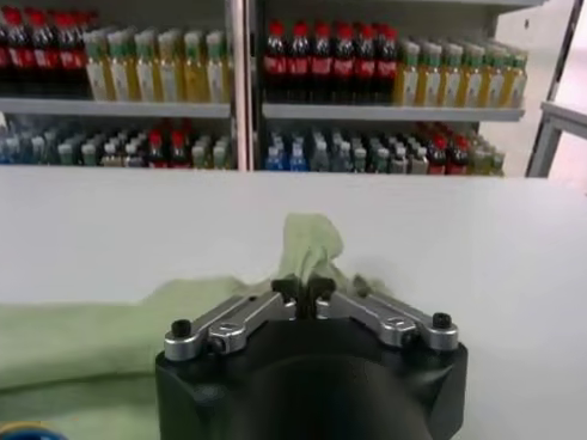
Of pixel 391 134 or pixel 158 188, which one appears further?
pixel 391 134

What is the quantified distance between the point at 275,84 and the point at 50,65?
2.222 feet

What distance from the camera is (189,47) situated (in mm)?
1233

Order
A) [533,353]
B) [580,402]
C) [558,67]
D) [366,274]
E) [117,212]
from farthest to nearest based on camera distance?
[558,67], [117,212], [366,274], [533,353], [580,402]

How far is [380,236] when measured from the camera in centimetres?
38.0

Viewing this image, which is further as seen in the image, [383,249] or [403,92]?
[403,92]

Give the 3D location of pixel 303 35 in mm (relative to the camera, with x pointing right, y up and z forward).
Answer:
(31, 570, 1228)

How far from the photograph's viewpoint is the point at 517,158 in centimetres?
141.2

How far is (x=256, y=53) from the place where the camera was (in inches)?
45.39

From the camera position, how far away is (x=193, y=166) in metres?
1.379

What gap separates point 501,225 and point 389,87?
3.261 ft

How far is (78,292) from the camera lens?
11.59 inches

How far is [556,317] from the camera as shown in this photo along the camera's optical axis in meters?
0.279

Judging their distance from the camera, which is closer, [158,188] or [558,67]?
[158,188]

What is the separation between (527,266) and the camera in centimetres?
34.1

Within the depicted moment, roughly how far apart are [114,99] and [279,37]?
0.555m

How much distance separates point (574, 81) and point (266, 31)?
1617 mm

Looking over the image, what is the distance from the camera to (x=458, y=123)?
1.580 metres

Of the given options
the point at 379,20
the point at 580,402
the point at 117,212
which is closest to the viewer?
the point at 580,402

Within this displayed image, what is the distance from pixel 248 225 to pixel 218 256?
6.0cm

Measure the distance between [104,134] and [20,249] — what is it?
4.175ft

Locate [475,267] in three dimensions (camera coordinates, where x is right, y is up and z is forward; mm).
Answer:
(159, -41, 337)

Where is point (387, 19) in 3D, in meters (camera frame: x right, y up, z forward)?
(0.355, 0.750, 1.473)
